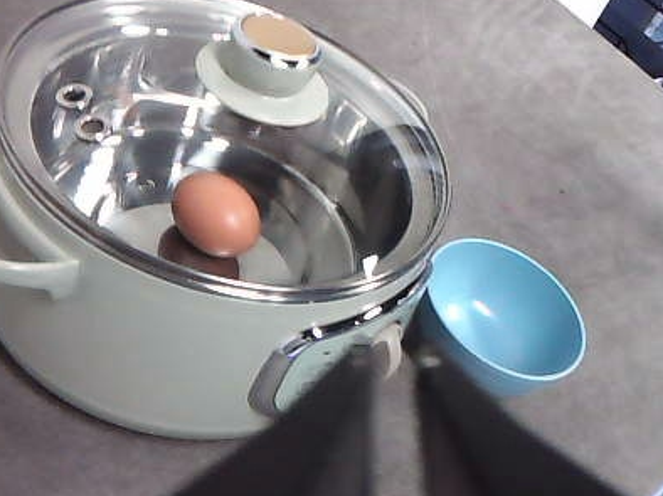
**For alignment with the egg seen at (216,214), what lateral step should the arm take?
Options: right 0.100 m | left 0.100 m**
left 0.100 m

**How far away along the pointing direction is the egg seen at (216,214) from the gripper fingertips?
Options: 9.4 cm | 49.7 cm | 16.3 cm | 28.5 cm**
28.5 cm

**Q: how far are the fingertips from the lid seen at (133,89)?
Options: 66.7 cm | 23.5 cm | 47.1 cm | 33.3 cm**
33.3 cm

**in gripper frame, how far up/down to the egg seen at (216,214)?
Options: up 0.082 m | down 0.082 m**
down 0.082 m

